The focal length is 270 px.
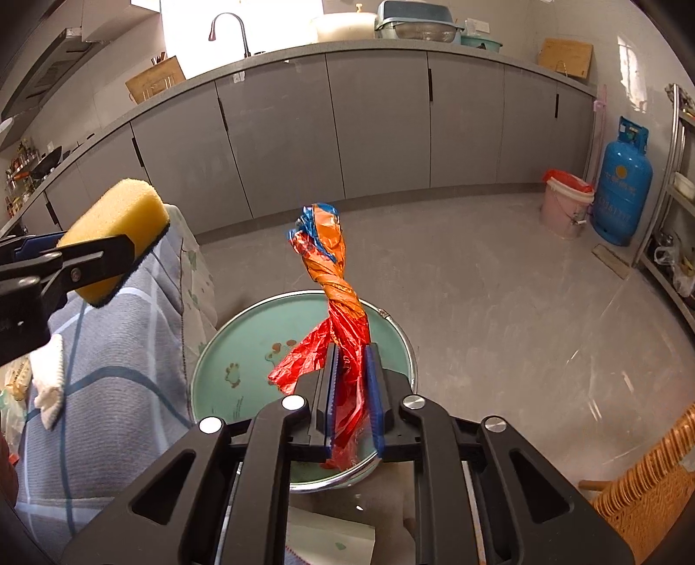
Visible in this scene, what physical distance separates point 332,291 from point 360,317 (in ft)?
0.072

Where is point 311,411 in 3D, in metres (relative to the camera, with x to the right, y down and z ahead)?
(-0.011, 0.038, 0.074)

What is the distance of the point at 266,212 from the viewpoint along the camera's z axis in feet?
3.703

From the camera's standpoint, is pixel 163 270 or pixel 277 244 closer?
pixel 163 270

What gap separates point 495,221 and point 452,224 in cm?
22.6

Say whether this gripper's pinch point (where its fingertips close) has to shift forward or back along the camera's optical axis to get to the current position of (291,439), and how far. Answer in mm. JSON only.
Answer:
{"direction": "back", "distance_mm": 66}

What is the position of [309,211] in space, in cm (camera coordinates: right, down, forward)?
(-2.7, -5.3, 18.5)

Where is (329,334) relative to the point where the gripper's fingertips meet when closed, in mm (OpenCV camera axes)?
(-11, -11, 7)

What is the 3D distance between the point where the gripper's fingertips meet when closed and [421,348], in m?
0.594

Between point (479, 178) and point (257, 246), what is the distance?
1116 mm

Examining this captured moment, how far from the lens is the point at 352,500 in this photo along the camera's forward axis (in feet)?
1.332

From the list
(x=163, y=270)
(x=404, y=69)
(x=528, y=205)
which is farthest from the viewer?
(x=528, y=205)

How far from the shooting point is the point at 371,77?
2.595 feet

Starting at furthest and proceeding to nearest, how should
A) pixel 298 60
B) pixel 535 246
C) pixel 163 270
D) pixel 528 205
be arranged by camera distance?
pixel 528 205, pixel 535 246, pixel 298 60, pixel 163 270

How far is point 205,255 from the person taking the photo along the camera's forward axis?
1.124 m

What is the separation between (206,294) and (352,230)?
698 millimetres

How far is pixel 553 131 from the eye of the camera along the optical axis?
3.155ft

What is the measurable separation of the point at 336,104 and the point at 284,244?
24.09 inches

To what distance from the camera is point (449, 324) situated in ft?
2.361

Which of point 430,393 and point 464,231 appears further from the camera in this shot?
point 464,231

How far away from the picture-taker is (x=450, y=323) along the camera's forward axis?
2.361 ft

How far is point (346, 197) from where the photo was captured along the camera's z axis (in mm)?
1147

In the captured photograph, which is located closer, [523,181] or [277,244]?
[277,244]

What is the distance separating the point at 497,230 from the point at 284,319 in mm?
1038

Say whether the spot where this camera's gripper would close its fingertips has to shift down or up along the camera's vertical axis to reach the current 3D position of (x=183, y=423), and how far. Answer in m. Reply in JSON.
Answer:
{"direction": "down", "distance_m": 0.080}

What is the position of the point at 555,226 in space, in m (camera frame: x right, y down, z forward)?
(0.957, -0.270, 0.942)

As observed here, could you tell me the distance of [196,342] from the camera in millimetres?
329
